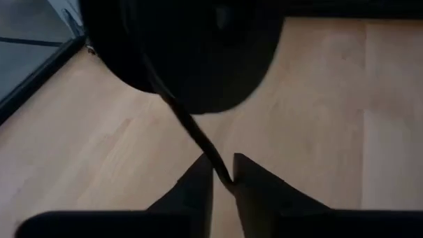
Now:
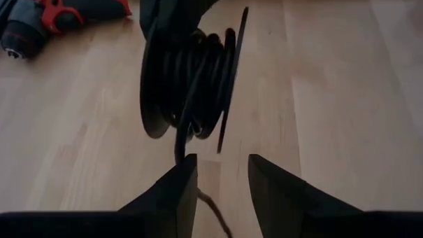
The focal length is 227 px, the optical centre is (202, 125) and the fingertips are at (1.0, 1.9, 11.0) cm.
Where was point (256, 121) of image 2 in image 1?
[310, 151]
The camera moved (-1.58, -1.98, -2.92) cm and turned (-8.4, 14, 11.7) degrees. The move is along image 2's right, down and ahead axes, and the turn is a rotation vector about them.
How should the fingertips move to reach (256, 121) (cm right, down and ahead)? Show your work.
Match in image 1: (310, 151)
Lens distortion: small
Without the rotation = (310, 151) rotated by (8.4, -14, -11.7) degrees = (248, 102)
Disparity in y = 102 − 121 = -19 px
Pixels from centre = 102 − 125 = -23 px
Depth = (focal length × move down − pixels from centre × move ahead) / disparity = (227 × (-1.98) − (-23) × (-2.92)) / (-19) = (-449.46 − 67.16) / (-19) = -516.62 / (-19) = 27.2 cm
Right of the camera = (x − centre x) × depth / focal length = (256 − 202) × 27.2 / 227 = 6.5 cm
Down from the camera = (y − centre y) × depth / focal length = (121 − 125) × 27.2 / 227 = -0.5 cm
From the fingertips = (right, down, depth) − fingertips = (6.5, -0.5, 27.2) − (1.0, 1.9, 11.0) = (5.5, -2.4, 16.2) cm
Between the fingers? no
